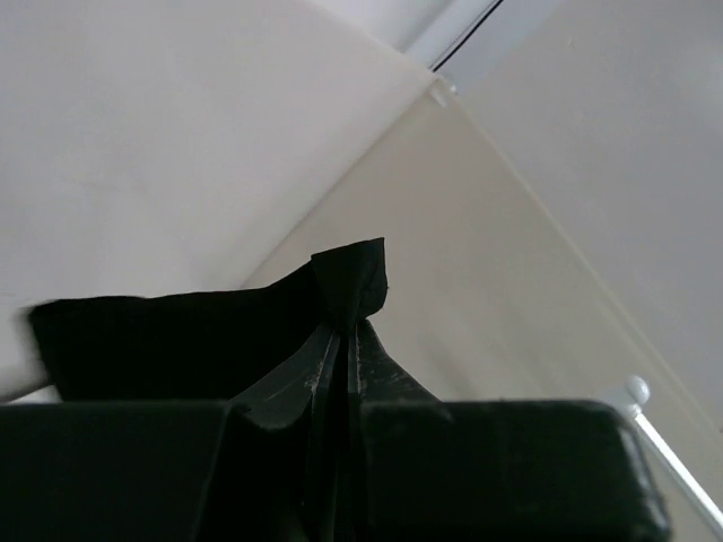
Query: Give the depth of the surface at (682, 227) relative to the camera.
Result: Depth: 559 mm.
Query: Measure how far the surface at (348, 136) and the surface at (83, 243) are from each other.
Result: Estimated: 326 mm.
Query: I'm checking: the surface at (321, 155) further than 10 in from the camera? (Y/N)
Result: Y.
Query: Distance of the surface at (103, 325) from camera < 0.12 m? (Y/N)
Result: N.
